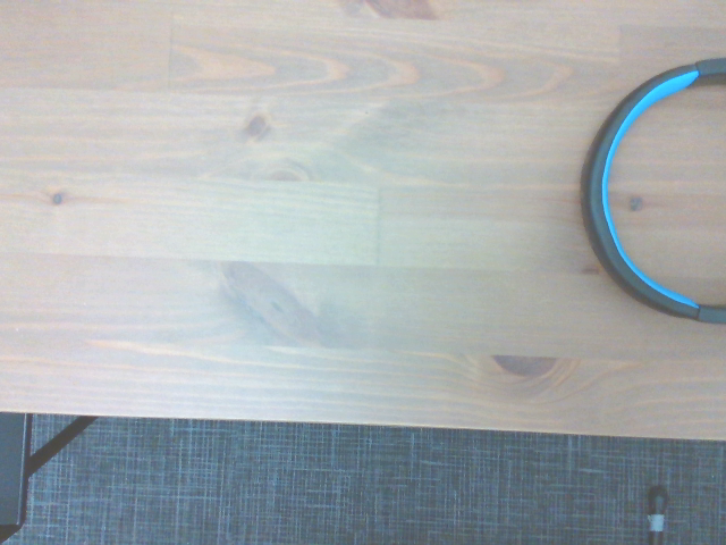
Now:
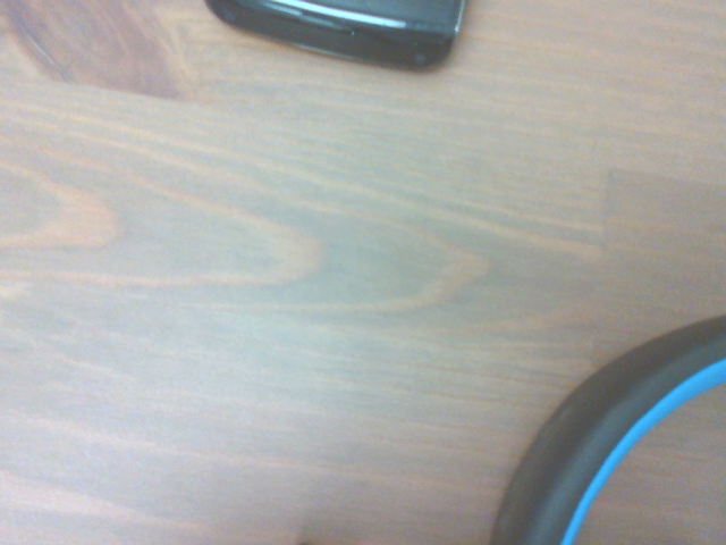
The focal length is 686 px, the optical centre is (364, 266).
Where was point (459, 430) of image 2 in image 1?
[566, 140]
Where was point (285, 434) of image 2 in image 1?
[496, 149]
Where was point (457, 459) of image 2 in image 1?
[566, 151]
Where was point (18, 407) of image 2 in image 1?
[393, 149]
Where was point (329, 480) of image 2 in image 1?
[516, 165]
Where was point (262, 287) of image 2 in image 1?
[480, 92]
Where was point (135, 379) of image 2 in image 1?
[435, 134]
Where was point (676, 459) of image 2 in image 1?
[656, 141]
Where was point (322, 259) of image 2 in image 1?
[503, 78]
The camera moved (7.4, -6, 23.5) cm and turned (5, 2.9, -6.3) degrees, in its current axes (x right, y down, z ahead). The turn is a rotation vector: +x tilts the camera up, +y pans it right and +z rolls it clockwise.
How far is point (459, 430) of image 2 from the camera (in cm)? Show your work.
In image 1: (566, 140)
Lens distortion: small
With the camera's turn undone = (566, 140) rotated by (-5, -2.9, 6.3) degrees = (536, 223)
Disparity in y = 223 − 430 = -207 px
Pixels from centre = 223 − 266 = -43 px
Depth = (focal length × move down − pixels from centre × move ahead) ÷ disparity = (686 × (-6) − (-43) × 23.5) ÷ (-207) = (-4116 − (-1010.5)) ÷ (-207) = -3105.5 ÷ (-207) = 15.0 cm
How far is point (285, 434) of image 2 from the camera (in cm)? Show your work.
In image 1: (496, 149)
Lens distortion: small
With the camera's turn undone = (496, 149) rotated by (-5, -2.9, 6.3) degrees = (468, 223)
Disparity in y = 223 − 434 = -211 px
Pixels from centre = 223 − 266 = -43 px
Depth = (focal length × move down − pixels from centre × move ahead) ÷ disparity = (686 × (-6) − (-43) × 23.5) ÷ (-211) = (-4116 − (-1010.5)) ÷ (-211) = -3105.5 ÷ (-211) = 14.7 cm
